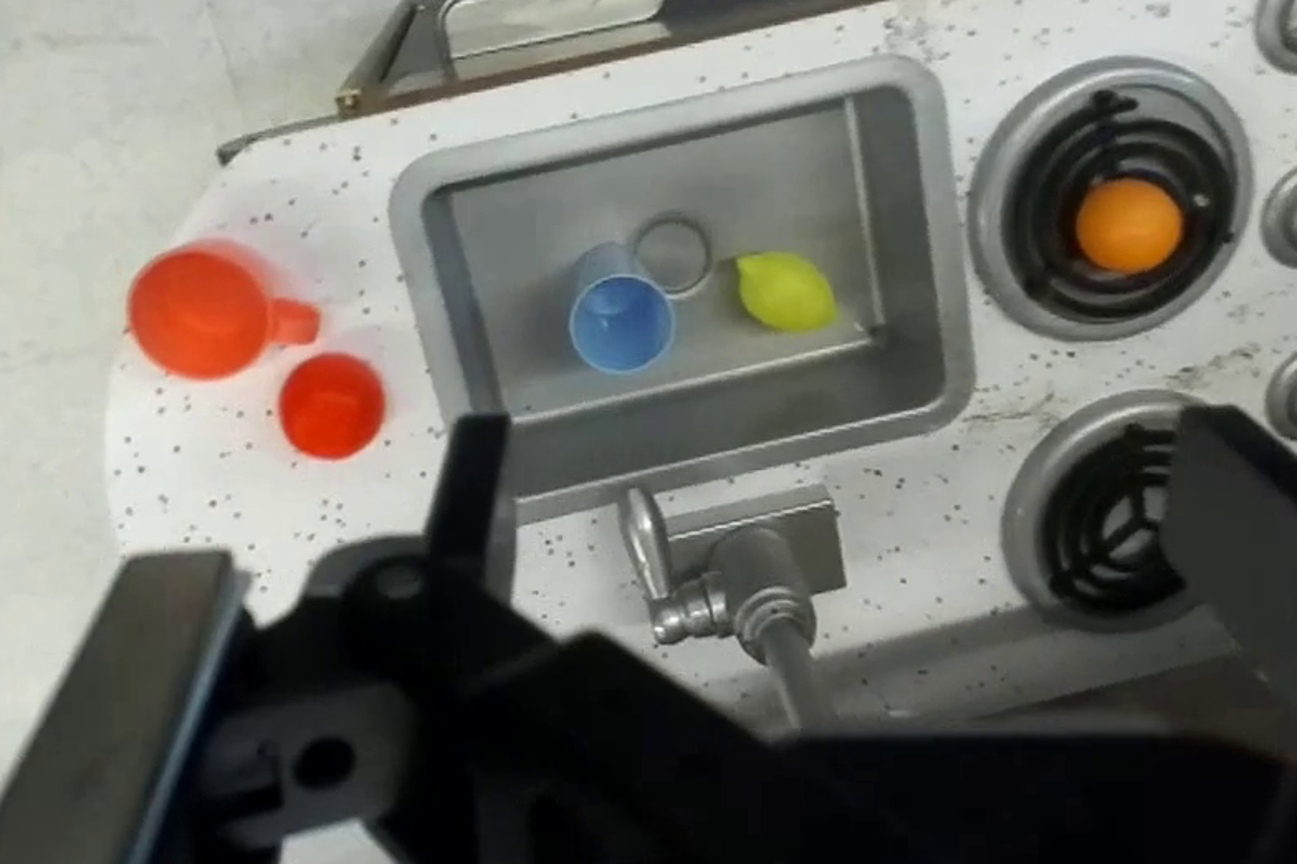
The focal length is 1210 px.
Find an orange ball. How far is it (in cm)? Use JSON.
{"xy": [1130, 225], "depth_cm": 51.5}
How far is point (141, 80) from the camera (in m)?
1.017
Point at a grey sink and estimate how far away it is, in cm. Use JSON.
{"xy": [945, 220], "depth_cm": 55.1}
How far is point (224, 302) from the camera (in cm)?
50.0
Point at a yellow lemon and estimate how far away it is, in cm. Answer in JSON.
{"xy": [784, 292], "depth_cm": 59.3}
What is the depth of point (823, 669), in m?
0.619
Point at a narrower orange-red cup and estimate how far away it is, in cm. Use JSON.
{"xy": [331, 406], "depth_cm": 52.7}
